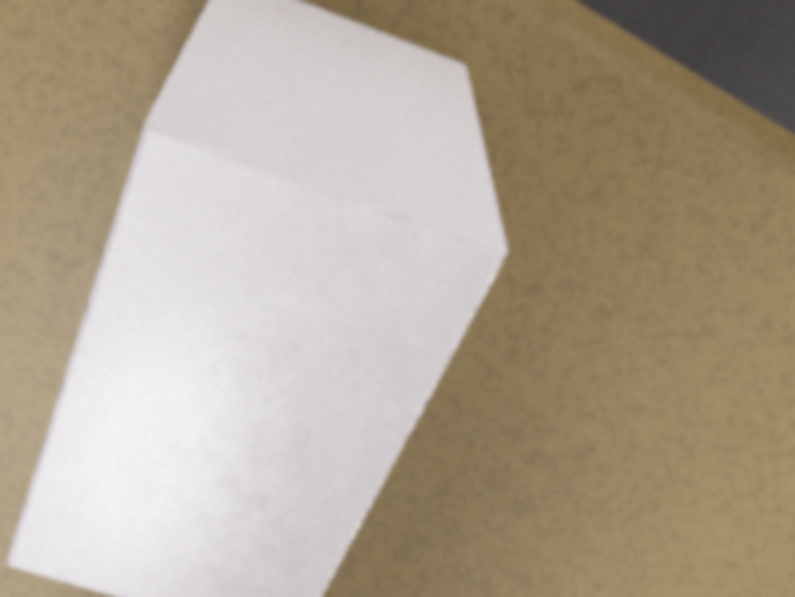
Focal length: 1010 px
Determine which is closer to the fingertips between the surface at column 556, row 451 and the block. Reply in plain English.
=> closer: the block
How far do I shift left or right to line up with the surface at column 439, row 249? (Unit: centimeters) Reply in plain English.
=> For the surface at column 439, row 249: 0.4 centimetres right.
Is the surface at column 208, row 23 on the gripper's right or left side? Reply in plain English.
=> Left!
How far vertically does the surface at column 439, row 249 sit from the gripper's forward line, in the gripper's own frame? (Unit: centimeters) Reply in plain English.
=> Estimate: 0.3 centimetres up.
